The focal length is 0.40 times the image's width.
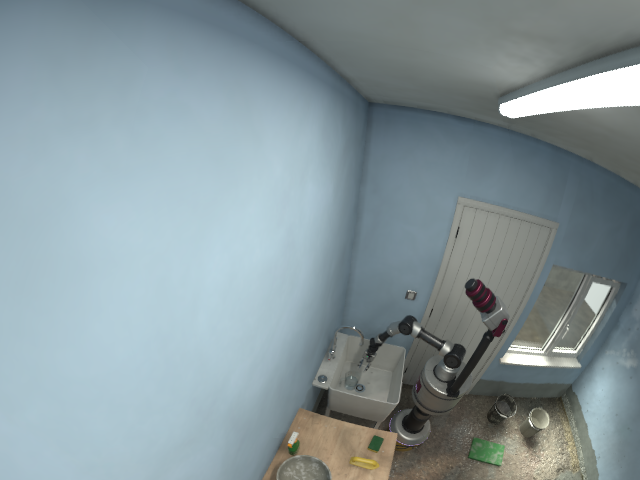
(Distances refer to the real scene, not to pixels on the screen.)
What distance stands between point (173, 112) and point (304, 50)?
0.458 meters

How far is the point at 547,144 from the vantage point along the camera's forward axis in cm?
117.0

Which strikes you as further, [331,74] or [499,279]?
[499,279]

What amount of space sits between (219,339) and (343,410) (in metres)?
1.580

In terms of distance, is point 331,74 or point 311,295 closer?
point 331,74

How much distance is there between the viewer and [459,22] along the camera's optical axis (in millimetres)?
273

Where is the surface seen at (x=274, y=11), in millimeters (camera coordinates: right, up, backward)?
(-84, 420, -328)

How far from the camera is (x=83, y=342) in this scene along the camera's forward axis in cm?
18.1

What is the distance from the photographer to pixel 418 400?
1.318 meters

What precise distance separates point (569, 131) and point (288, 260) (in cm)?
132.4

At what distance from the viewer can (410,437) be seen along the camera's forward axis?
4.842ft

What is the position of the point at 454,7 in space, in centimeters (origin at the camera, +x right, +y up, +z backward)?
(20.5, 35.5, -23.1)

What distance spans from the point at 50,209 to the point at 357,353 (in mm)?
2188

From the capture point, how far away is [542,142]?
46.55 inches

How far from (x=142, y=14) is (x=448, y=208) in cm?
182.7

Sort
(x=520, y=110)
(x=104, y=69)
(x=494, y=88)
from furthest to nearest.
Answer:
(x=494, y=88) > (x=520, y=110) > (x=104, y=69)

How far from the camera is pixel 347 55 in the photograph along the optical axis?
59.0 centimetres

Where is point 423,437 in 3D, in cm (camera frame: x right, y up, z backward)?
(82.0, -156.5, -146.7)

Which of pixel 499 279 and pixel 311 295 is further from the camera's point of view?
pixel 499 279

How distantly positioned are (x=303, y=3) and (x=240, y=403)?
3.033 feet

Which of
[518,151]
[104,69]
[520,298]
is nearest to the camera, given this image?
[104,69]

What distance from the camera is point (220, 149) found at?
37.0 centimetres

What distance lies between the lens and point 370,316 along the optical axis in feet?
7.097
